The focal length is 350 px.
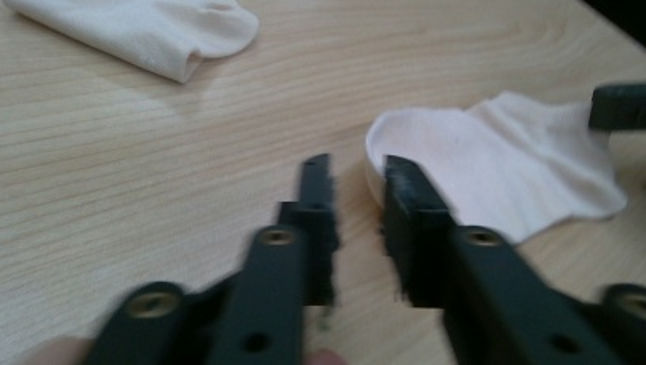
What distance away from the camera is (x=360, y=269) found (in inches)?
5.33

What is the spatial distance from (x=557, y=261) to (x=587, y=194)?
0.193 ft

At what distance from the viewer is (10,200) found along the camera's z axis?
0.363ft

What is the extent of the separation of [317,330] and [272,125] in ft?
0.301

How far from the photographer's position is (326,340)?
117mm

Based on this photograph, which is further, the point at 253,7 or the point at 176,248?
the point at 253,7

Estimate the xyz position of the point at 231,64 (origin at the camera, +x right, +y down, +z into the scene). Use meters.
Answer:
(-0.047, -0.060, 0.178)

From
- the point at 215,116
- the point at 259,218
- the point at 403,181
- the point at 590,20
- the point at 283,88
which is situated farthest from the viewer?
the point at 590,20

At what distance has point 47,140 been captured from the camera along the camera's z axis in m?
0.125

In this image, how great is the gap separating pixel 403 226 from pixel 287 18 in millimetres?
180

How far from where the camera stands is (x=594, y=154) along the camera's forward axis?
0.693 ft

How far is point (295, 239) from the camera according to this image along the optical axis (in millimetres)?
72

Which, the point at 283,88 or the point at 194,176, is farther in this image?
the point at 283,88

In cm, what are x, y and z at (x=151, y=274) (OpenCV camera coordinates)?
(-5.5, 3.0, 11.1)

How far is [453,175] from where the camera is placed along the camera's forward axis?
0.179 meters

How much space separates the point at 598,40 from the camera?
379 mm

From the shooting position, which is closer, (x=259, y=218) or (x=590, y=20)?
(x=259, y=218)

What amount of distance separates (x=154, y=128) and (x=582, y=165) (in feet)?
0.778

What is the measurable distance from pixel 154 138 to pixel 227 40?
2.83 inches

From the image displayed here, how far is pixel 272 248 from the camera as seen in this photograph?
0.225ft

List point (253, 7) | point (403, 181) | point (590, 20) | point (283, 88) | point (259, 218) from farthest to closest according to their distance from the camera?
1. point (590, 20)
2. point (253, 7)
3. point (283, 88)
4. point (259, 218)
5. point (403, 181)

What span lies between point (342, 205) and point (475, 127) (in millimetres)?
108

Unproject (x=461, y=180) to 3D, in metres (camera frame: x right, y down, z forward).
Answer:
(0.071, -0.001, 0.179)
